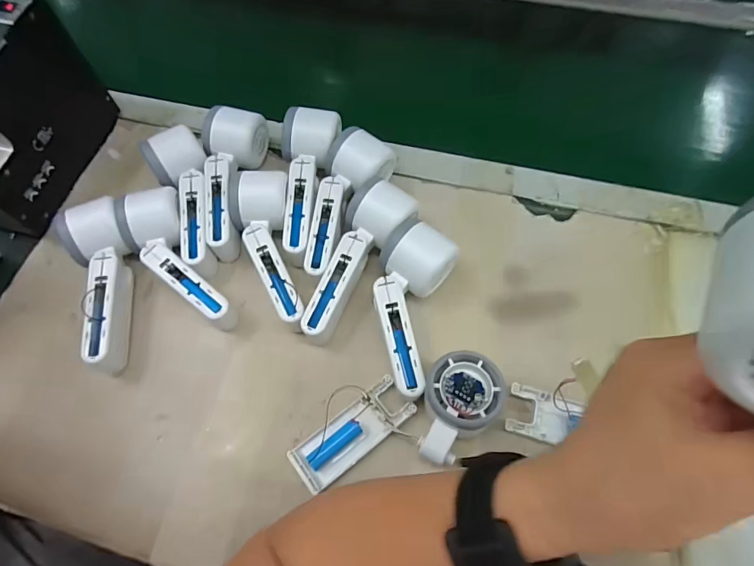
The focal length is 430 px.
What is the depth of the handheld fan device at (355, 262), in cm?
39.8
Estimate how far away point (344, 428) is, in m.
0.34
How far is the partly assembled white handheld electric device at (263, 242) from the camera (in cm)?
41.6
